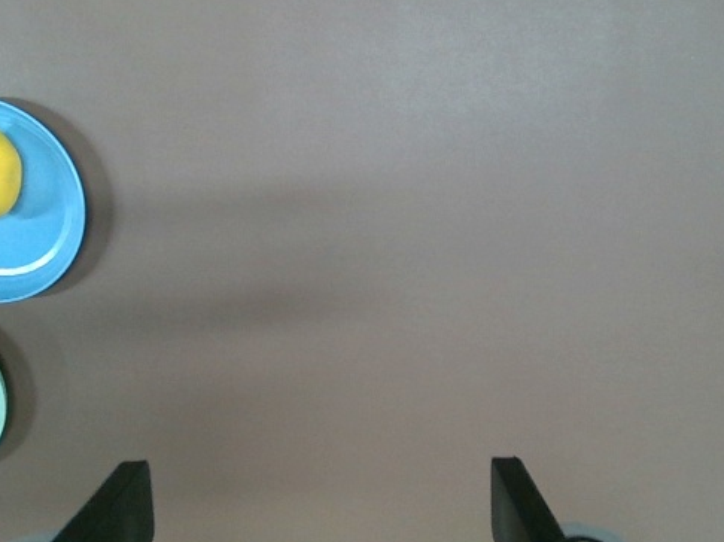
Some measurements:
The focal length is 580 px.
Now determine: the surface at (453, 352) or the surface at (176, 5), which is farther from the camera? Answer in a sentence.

Depth comparison of the surface at (453, 352) and the surface at (176, 5): the farther is the surface at (453, 352).

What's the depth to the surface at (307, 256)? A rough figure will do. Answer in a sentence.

The estimated depth of the surface at (307, 256) from the camera is 58 cm.

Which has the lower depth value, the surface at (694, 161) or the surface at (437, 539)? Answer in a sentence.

Between the surface at (694, 161) and the surface at (437, 539), the one that comes first in depth is the surface at (694, 161).

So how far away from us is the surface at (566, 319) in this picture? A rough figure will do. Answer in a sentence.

Relative to the camera, the surface at (566, 319) sits at a depth of 59 cm.

